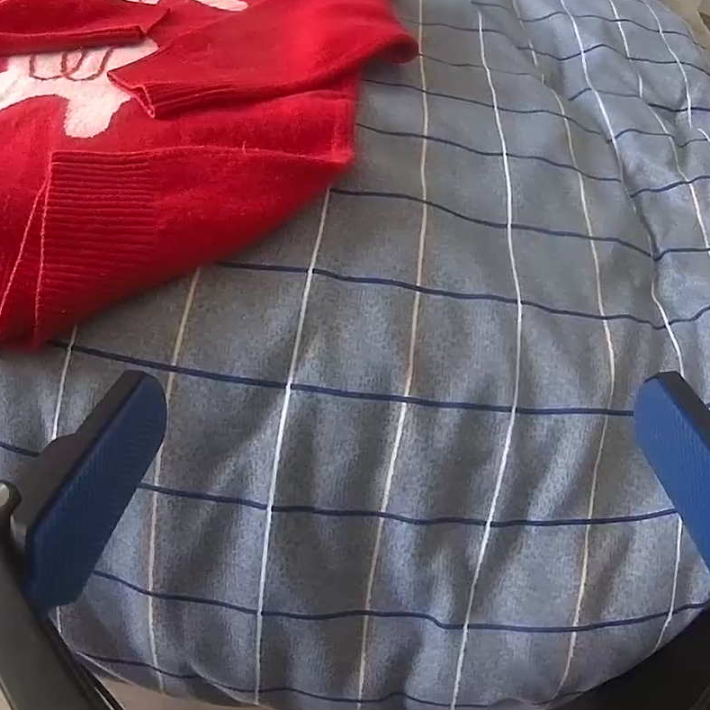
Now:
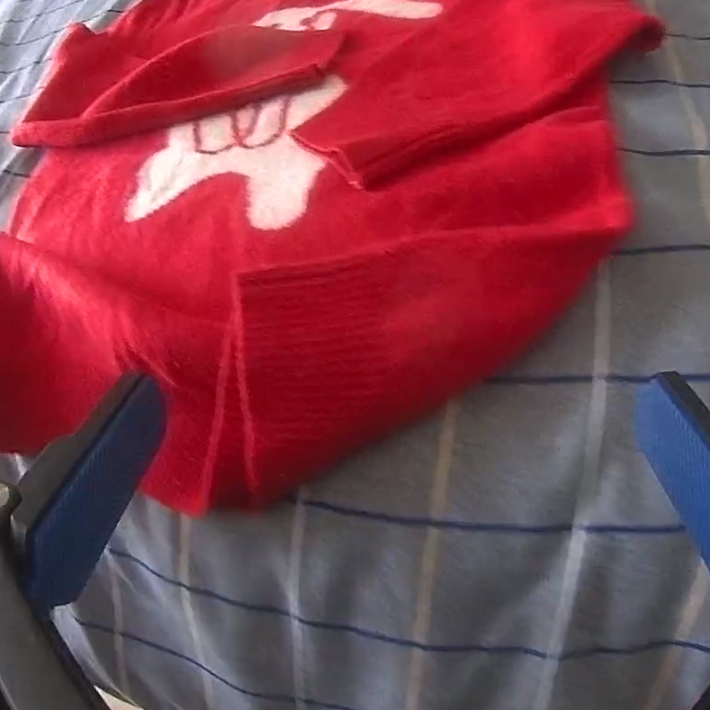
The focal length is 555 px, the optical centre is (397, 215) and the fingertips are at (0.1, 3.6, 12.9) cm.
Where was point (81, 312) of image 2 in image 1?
out of view
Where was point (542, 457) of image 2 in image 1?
[260, 323]
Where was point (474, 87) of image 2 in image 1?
[257, 65]
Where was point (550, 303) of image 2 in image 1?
[281, 208]
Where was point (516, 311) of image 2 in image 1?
[255, 208]
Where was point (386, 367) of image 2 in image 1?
[152, 230]
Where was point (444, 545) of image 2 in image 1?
[180, 390]
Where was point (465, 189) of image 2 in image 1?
[231, 129]
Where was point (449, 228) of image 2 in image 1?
[214, 145]
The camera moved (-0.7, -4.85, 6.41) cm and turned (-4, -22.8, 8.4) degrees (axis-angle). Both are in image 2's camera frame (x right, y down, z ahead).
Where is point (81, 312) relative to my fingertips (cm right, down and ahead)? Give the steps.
In image 1: out of view, so can't triangulate
Depth by eye ≈ 20.4 cm
Right of the camera ≈ -13.3 cm
Down from the camera ≈ 4.1 cm
From the fingertips = (right, down, depth) - fingertips = (-13.3, 4.1, 20.4) - (0.1, 3.6, 12.9) = (-13.4, 0.5, 7.5) cm
Would closing now pinch that exact spot? no
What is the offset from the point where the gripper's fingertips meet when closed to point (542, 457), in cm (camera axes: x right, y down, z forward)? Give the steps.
In image 1: (260, 323)
Lens distortion: too large to triangulate
Depth by eye ≈ 16.4 cm
Right of the camera ≈ 4.7 cm
Down from the camera ≈ 7.9 cm
From the fingertips = (right, down, depth) - fingertips = (4.7, 7.9, 16.4) - (0.1, 3.6, 12.9) = (4.6, 4.3, 3.5) cm
Would closing now pinch that exact spot? no
